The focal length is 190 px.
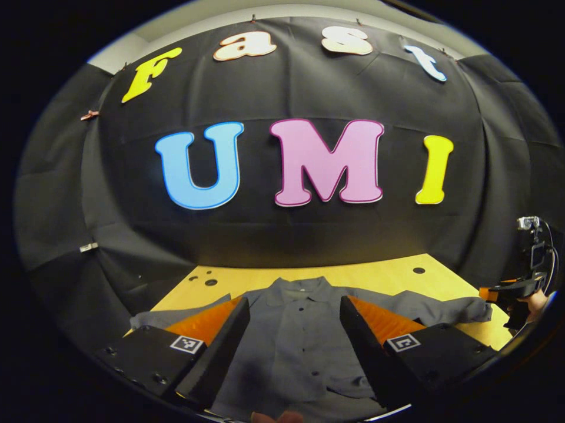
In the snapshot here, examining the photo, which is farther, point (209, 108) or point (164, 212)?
point (164, 212)

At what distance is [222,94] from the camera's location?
19.17 inches

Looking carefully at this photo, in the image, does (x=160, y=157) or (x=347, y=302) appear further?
(x=160, y=157)

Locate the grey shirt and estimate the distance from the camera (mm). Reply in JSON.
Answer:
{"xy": [300, 329], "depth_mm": 377}

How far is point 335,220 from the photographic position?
616 mm

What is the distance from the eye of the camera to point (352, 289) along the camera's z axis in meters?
0.528

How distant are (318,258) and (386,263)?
295 mm

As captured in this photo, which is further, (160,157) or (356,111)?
(160,157)

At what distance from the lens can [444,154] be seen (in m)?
0.477

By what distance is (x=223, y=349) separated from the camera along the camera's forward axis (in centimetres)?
7.3

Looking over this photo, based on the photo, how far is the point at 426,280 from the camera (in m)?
0.493

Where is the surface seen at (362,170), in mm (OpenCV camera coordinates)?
(248, -146, 535)

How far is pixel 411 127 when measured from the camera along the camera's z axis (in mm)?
467

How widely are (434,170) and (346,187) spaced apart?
364 mm

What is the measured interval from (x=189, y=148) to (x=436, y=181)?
89.0cm

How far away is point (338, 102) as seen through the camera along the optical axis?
0.475 metres

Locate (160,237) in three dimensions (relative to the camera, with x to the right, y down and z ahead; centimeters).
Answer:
(-52.7, 12.0, 68.3)

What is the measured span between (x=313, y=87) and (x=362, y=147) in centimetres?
27.2
